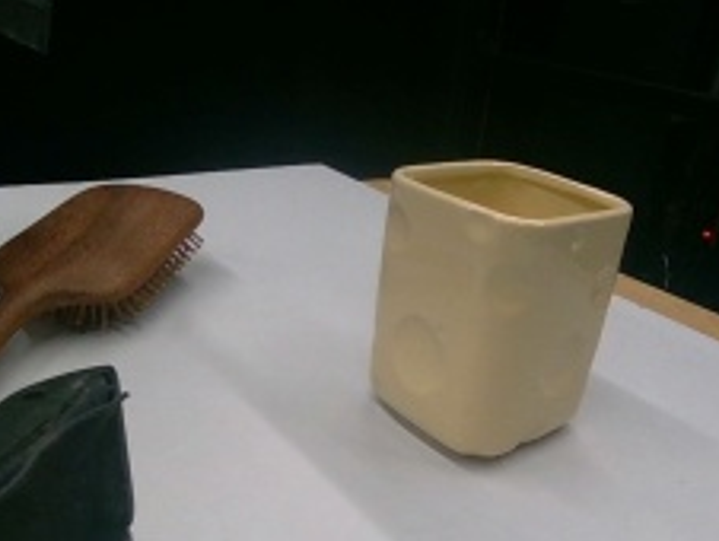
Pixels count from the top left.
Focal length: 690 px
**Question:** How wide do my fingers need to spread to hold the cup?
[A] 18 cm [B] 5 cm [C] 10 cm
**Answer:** [C] 10 cm

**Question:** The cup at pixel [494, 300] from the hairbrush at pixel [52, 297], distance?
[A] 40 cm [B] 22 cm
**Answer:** [B] 22 cm

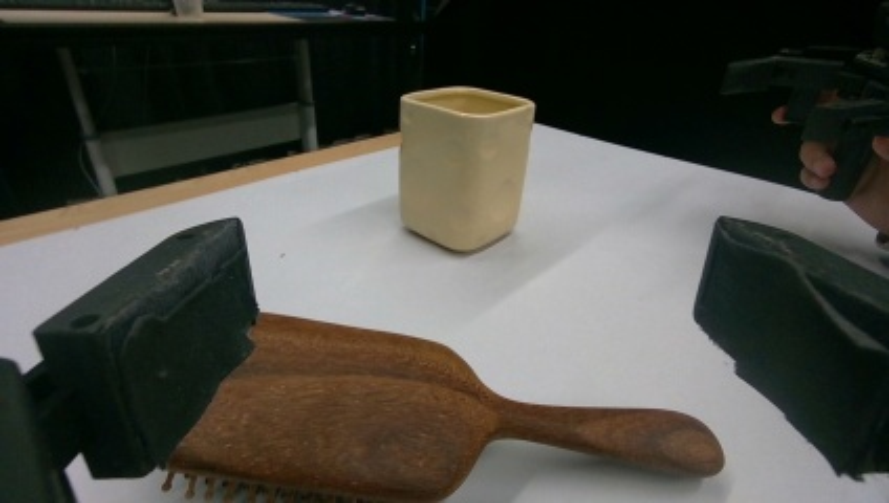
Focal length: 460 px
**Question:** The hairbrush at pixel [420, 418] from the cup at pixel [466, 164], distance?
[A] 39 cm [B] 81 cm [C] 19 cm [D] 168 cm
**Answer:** [C] 19 cm

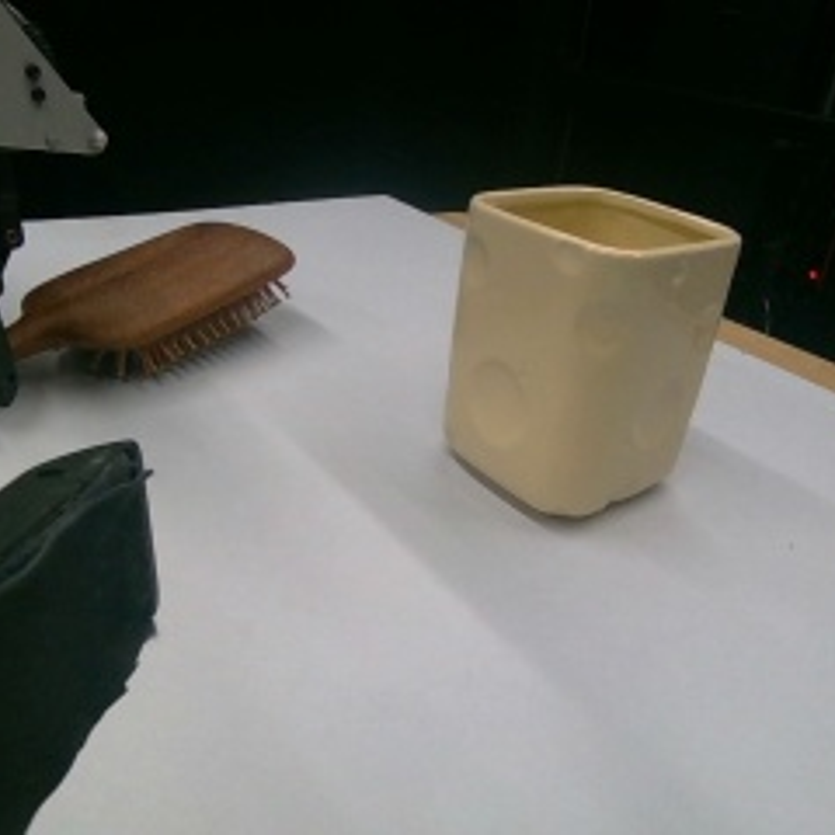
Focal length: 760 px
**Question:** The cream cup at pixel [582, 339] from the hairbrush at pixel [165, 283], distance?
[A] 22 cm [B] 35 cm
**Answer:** [A] 22 cm

